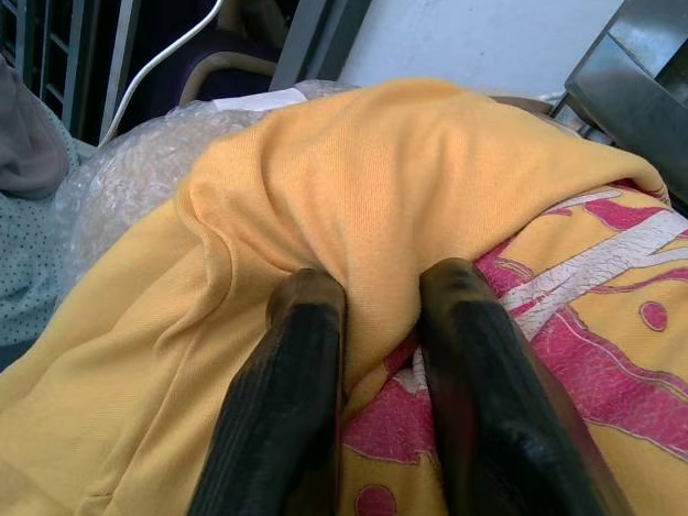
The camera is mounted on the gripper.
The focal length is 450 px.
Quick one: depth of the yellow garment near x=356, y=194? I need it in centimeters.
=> 9.6
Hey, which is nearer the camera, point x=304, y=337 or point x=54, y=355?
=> point x=304, y=337
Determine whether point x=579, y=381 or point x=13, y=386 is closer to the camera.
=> point x=579, y=381
